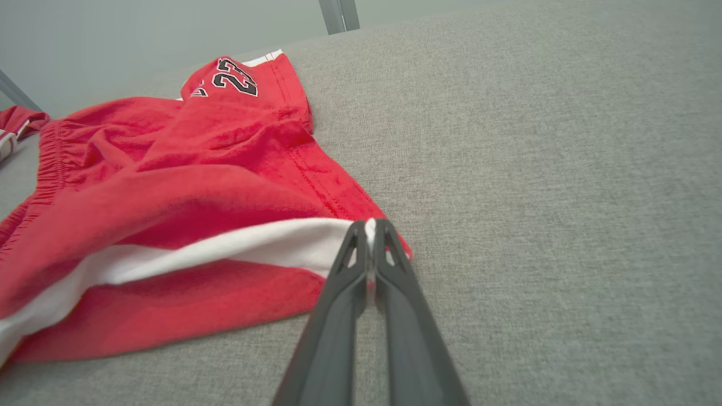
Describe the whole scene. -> A dark gripper reaches in from the bottom of the view and its tips meet at the edge of a crumpled piece of fabric. The fabric is red with white parts and dark numbering, and it lies on the left side of a grey surface. The right side of the surface is empty.
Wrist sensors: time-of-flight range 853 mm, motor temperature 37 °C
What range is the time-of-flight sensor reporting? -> The time-of-flight sensor reports a range of 853 mm.
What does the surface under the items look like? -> It is a plain grey surface with a fine, speckled texture.
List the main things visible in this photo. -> Red and white clothing, gripper fingers, grey surface
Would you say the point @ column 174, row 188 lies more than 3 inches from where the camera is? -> Yes.
